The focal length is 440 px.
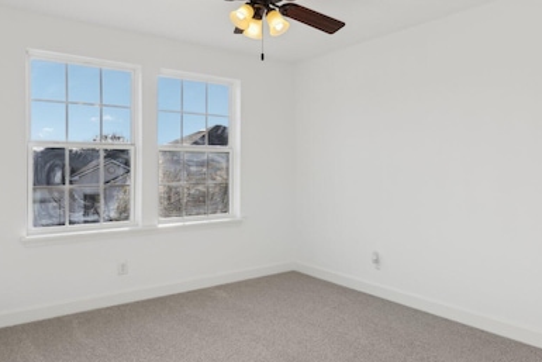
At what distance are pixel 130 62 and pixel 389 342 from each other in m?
3.28

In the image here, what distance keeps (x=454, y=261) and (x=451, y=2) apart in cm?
207

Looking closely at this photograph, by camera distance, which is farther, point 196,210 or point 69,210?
point 196,210

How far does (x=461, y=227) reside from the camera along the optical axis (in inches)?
138

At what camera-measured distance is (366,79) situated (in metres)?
4.33

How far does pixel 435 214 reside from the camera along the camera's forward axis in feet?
12.2

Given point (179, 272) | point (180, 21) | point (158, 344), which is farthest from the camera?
point (179, 272)

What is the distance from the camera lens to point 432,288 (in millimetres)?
3758

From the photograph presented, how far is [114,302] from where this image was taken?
4.18 m

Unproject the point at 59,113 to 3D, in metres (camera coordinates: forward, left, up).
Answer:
(3.98, 1.80, 0.59)

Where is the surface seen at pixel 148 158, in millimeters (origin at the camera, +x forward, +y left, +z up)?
(4344, 1151, 220)

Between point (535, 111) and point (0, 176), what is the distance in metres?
4.06

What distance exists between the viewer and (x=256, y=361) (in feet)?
9.65

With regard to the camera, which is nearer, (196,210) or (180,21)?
(180,21)

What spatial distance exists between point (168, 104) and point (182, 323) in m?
2.12

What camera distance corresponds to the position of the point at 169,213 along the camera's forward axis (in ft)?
15.1

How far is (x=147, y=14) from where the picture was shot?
12.2 feet

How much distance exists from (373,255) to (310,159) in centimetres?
138

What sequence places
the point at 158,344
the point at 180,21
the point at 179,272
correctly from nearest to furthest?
the point at 158,344 < the point at 180,21 < the point at 179,272

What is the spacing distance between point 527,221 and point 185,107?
131 inches

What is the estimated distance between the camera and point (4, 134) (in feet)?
12.1

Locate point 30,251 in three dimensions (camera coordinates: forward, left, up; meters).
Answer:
(3.80, 1.93, -0.56)

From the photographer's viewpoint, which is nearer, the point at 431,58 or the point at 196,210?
the point at 431,58
